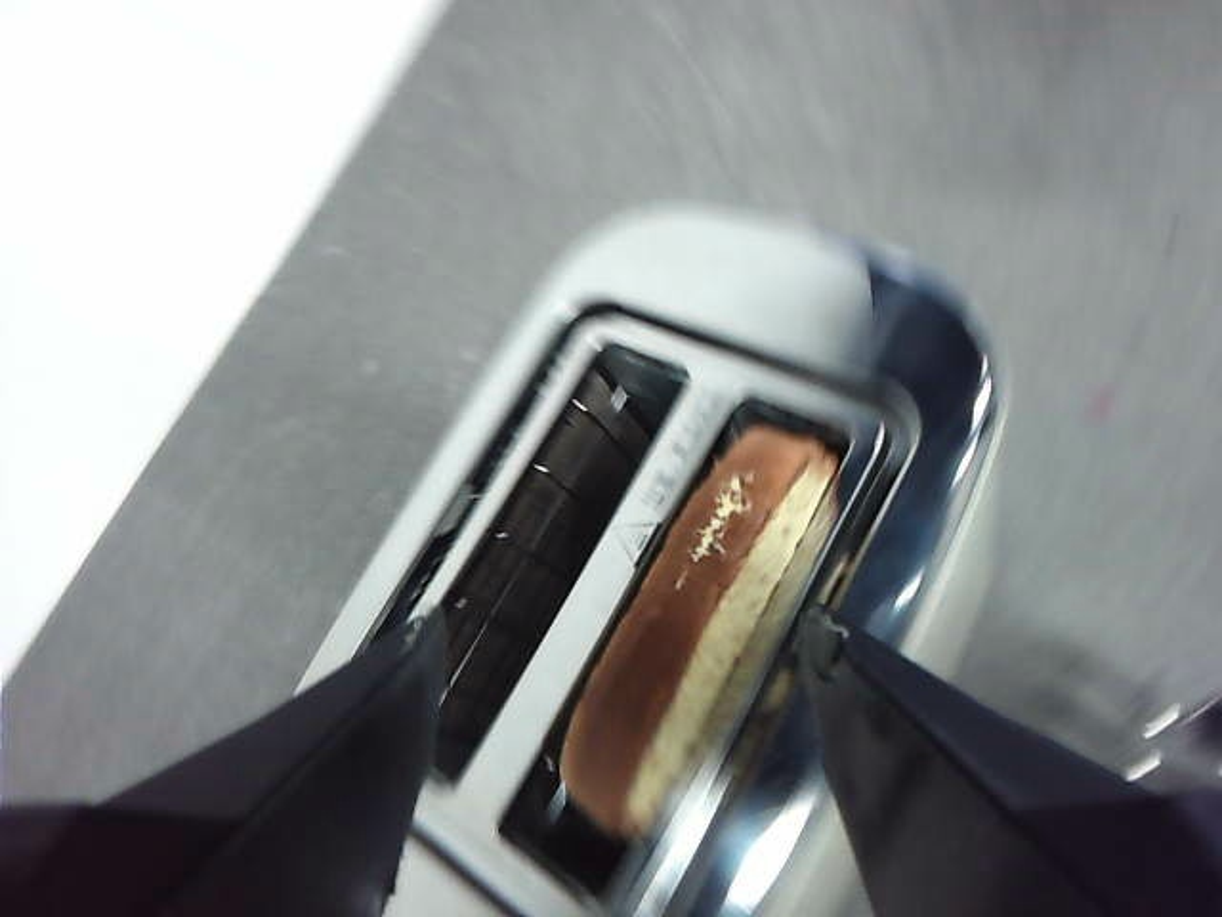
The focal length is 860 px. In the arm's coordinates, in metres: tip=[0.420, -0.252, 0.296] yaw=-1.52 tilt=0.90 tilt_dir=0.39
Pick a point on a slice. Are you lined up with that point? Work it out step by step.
Slice: at (638, 726)
Where the gripper would land, going straight down: (786, 736)
Error right in the image ≈ -0.019 m
Error up in the image ≈ -0.004 m
Image right, in the arm's axes = (cos(yaw), sin(yaw)) = (cos(-1.52), sin(-1.52)) = (0.051, -0.999)
Image up, in the arm's axes = (-sin(yaw), cos(yaw)) = (0.999, 0.051)
Move = error right × image right + error up × image up = -0.019 × (0.051, -0.999) + (-0.004) × (0.999, 0.051) = (-0.005, 0.019) m
Goal = tip + move = (0.420, -0.252) + (-0.005, 0.019) = (0.415, -0.233) m
Distance to move = √((-0.005)² + 0.019²) = 0.01965 m
Lined up (within 0.02 m)? 0.01965 < 0.02, so yes
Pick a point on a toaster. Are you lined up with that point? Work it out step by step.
Toaster: at (690, 325)
Where the gripper would land, going straight down: (786, 736)
Error right in the image ≈ -0.017 m
Error up in the image ≈ 0.124 m
Image right, in the arm's axes = (cos(yaw), sin(yaw)) = (cos(-1.52), sin(-1.52)) = (0.051, -0.999)
Image up, in the arm's axes = (-sin(yaw), cos(yaw)) = (0.999, 0.051)
Move = error right × image right + error up × image up = -0.017 × (0.051, -0.999) + 0.124 × (0.999, 0.051) = (0.123, 0.023) m
Goal = tip + move = (0.420, -0.252) + (0.123, 0.023) = (0.543, -0.229) m
Distance to move = √(0.123² + 0.023²) = 0.125 m
Lined up (within 0.02 m)? 0.125 ≥ 0.02, so no
